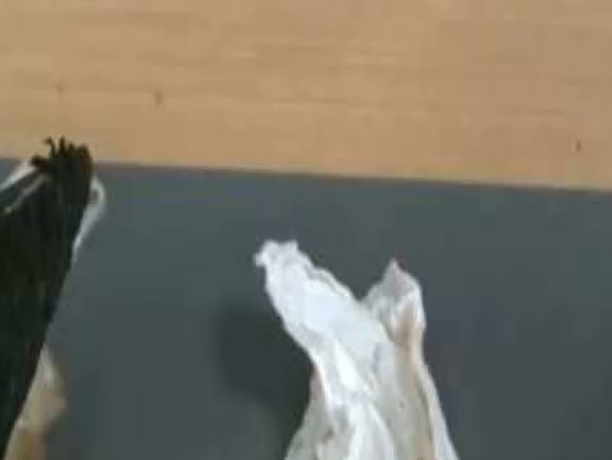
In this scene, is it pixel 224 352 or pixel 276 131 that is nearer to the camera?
pixel 224 352

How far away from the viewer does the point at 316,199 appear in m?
0.28

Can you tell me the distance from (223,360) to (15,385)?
0.14 meters

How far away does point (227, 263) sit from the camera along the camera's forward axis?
260 mm

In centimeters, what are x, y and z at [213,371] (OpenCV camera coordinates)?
(-3.1, 3.5, 23.7)

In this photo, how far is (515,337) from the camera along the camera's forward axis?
0.24 meters

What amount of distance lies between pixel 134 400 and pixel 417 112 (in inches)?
6.36

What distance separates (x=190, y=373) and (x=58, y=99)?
0.406ft

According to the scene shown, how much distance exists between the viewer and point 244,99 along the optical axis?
0.31m

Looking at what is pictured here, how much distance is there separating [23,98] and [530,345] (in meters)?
0.22

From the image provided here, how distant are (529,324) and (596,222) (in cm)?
5.5

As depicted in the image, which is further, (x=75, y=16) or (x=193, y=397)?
(x=75, y=16)

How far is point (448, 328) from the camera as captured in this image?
9.68 inches

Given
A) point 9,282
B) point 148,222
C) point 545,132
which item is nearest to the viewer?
point 9,282

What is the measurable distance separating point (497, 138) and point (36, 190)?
0.790 feet

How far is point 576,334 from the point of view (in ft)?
0.81

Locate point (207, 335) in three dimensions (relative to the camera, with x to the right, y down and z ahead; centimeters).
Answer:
(-3.4, 2.7, 24.4)

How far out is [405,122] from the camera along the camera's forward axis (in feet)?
1.03

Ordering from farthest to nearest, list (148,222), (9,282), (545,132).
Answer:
(545,132) > (148,222) > (9,282)

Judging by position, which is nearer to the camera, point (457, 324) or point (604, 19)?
point (457, 324)

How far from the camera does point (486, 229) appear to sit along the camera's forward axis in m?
0.27

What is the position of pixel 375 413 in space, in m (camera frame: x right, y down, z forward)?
(0.019, 0.037, 0.194)

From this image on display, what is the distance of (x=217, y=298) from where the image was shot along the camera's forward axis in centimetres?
25.2
